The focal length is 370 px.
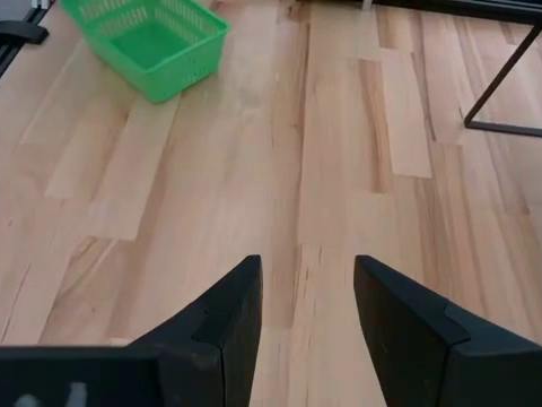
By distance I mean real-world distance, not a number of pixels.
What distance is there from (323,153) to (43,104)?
296 millimetres

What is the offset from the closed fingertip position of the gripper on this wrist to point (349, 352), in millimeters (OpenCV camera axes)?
(46, 93, 167)

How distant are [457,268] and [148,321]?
26.2cm

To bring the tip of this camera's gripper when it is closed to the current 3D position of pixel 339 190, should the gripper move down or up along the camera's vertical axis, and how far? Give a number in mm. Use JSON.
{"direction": "up", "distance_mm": 32}

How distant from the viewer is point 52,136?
365 mm

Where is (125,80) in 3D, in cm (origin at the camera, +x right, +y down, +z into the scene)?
(-16.2, -13.7, 41.4)

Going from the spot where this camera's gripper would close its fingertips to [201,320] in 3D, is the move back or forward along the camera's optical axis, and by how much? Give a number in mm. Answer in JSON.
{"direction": "back", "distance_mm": 42}

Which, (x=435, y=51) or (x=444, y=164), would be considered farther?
(x=435, y=51)

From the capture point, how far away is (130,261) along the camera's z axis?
30.3cm

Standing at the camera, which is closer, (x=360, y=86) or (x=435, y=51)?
(x=360, y=86)

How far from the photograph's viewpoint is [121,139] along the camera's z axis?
0.369 metres

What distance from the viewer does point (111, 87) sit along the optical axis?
40.7 cm

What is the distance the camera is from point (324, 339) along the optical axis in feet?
0.916

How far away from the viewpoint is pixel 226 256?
0.311m

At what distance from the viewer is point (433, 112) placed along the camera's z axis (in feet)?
1.379

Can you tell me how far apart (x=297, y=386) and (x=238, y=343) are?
0.220 metres

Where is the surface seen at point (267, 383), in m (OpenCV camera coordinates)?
(-0.003, 0.129, 0.261)

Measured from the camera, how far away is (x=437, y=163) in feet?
1.248

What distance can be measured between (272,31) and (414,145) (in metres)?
0.240

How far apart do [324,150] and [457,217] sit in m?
0.145

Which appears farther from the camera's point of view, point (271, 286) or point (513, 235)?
point (513, 235)

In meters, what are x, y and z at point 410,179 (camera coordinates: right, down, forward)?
(0.141, -0.024, 0.367)

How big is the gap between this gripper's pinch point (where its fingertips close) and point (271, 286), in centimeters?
19.7

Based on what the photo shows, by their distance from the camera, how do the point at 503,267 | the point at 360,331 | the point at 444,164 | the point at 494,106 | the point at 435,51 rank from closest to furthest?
the point at 360,331 < the point at 503,267 < the point at 444,164 < the point at 494,106 < the point at 435,51

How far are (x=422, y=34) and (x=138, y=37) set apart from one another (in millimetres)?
377

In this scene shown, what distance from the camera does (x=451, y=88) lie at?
446mm

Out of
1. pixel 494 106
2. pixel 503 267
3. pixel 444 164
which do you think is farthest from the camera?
pixel 494 106
